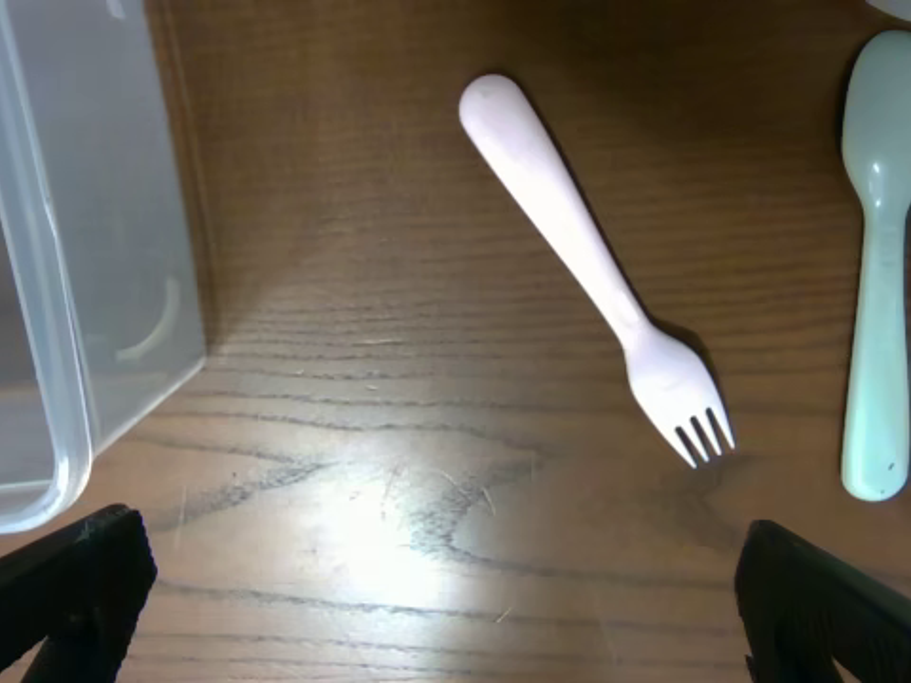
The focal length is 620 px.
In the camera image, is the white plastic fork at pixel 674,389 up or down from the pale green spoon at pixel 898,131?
Down.

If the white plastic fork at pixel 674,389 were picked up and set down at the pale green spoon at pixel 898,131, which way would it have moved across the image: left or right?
Right.

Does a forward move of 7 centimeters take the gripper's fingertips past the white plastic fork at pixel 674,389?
No.

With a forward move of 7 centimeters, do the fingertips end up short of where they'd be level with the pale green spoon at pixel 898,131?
Yes.

